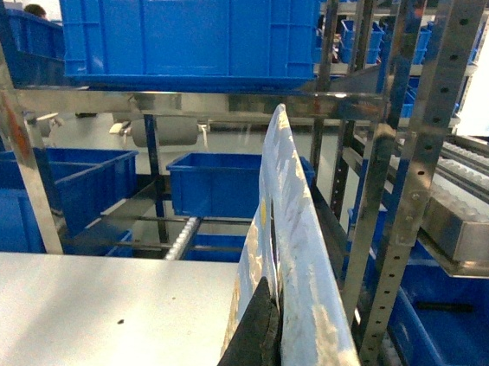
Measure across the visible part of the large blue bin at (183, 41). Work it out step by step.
True size ~ 38.9 cm
Edges: (66, 41), (314, 41)
Size in the image = 314 - 66 = 248 px
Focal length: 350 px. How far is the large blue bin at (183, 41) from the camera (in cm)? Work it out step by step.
Distance = focal length * true size / size in the image = 350 * 38.9 / 248 = 54.9 cm
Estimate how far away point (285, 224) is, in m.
0.093
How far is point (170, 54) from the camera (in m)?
0.538
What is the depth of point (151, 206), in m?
1.345
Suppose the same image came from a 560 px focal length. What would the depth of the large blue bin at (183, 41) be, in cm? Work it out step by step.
Distance = focal length * true size / size in the image = 560 * 38.9 / 248 = 87.8 cm
